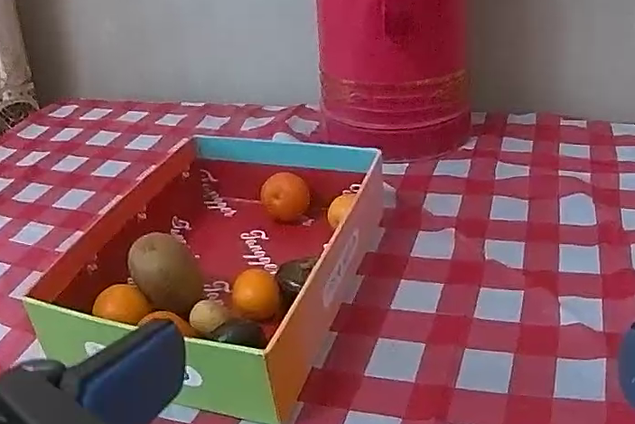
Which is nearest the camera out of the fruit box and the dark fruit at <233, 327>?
The dark fruit
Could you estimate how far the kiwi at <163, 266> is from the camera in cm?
39.6 cm
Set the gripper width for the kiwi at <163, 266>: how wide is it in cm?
5.5 cm
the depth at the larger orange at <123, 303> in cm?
38.5 cm
